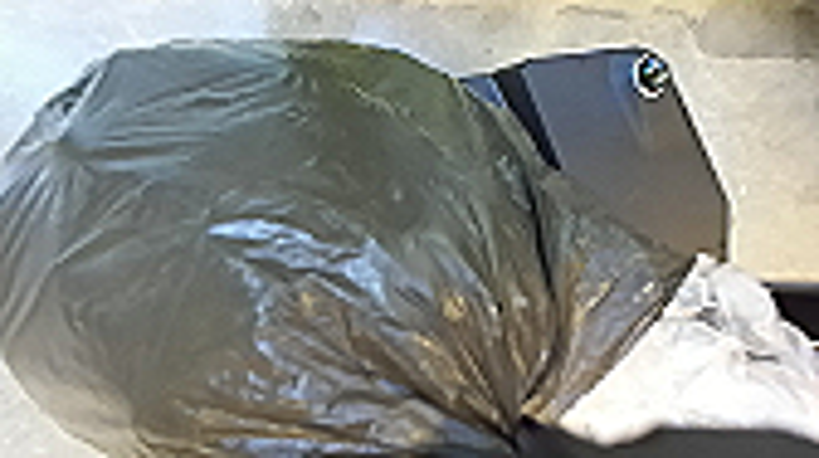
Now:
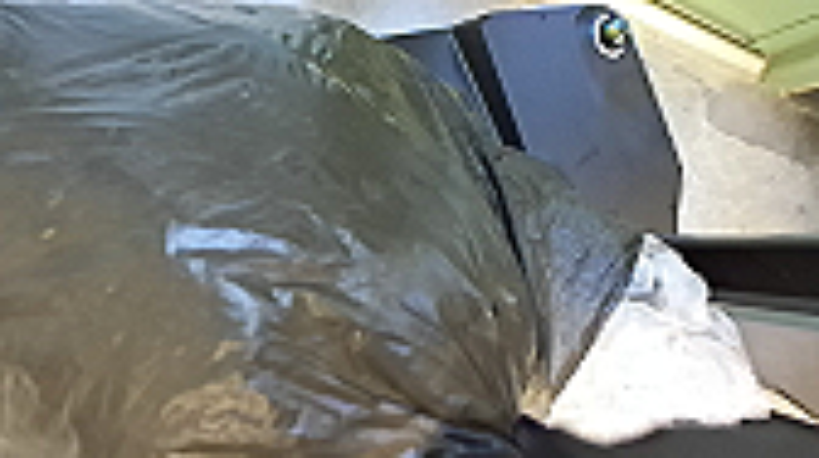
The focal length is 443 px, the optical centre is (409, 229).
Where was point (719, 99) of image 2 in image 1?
[705, 25]
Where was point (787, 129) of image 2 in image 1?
[782, 29]
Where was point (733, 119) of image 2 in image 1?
[725, 40]
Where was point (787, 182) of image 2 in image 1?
[798, 83]
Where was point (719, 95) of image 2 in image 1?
[704, 21]
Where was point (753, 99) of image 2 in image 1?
[739, 12]
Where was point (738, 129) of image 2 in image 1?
[733, 47]
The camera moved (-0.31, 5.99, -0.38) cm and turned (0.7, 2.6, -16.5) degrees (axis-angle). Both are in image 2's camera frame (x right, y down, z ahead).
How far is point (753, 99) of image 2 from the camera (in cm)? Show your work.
Match in image 1: (739, 12)
Lens distortion: small
Without the rotation = (739, 12) rotated by (-0.7, -2.6, 16.5) degrees = (752, 121)
Parallax in y = 121 − 99 = 22 px
Pixels from centre = 121 − 229 = -108 px
Depth = (focal length × move down − pixels from centre × move ahead) / parallax = (443 × 5.99 − (-108) × (-0.38)) / 22 = (2653.57 − 41.04) / 22 = 2612.53 / 22 = 118.8 cm
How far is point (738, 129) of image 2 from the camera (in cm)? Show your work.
Match in image 1: (733, 47)
Lens distortion: small
Without the rotation = (733, 47) rotated by (-0.7, -2.6, 16.5) degrees = (738, 152)
Parallax in y = 152 − 129 = 23 px
Pixels from centre = 152 − 229 = -77 px
Depth = (focal length × move down − pixels from centre × move ahead) / parallax = (443 × 5.99 − (-77) × (-0.38)) / 23 = (2653.57 − 29.26) / 23 = 2624.31 / 23 = 114.1 cm
